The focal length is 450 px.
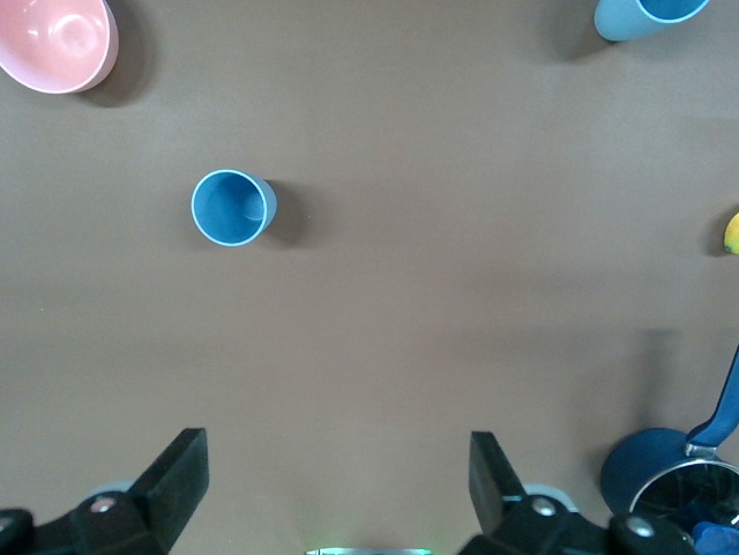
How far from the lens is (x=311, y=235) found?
575mm

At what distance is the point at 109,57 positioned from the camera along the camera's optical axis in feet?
1.594

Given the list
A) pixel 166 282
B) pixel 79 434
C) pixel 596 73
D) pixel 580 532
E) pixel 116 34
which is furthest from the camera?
pixel 79 434

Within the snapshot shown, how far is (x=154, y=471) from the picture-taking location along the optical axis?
0.396ft

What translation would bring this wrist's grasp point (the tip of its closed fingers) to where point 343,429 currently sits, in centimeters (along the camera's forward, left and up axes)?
(47.9, 3.1, -15.6)

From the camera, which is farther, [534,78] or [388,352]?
[388,352]

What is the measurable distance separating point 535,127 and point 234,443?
1.941 feet

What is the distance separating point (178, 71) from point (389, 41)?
25.3cm

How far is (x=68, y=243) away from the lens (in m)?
0.580

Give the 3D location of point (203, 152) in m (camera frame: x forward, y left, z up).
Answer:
(0.551, 0.209, 0.157)

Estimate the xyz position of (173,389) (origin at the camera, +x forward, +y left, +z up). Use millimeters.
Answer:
(630, 281, -155)

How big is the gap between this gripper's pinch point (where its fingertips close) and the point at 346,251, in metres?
0.427

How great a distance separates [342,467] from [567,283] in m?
0.412

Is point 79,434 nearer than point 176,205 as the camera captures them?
No

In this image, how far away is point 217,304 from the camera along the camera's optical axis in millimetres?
598

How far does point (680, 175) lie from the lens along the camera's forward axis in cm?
55.2

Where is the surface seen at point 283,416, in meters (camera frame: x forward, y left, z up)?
(0.638, 0.127, -0.197)

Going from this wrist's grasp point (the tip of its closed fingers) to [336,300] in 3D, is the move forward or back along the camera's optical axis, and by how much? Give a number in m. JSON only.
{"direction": "forward", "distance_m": 0.432}

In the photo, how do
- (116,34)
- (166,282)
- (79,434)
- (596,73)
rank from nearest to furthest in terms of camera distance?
1. (116,34)
2. (596,73)
3. (166,282)
4. (79,434)

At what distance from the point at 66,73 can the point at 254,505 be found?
0.630 m

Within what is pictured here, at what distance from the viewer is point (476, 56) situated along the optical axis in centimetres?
52.2

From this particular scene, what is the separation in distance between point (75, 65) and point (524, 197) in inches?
22.01

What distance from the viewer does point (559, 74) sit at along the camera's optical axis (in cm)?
52.6

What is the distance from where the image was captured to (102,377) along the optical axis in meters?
0.626

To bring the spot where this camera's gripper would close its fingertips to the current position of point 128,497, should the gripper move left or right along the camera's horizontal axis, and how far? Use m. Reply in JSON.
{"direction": "left", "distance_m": 0.051}

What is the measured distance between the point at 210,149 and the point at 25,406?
0.464m
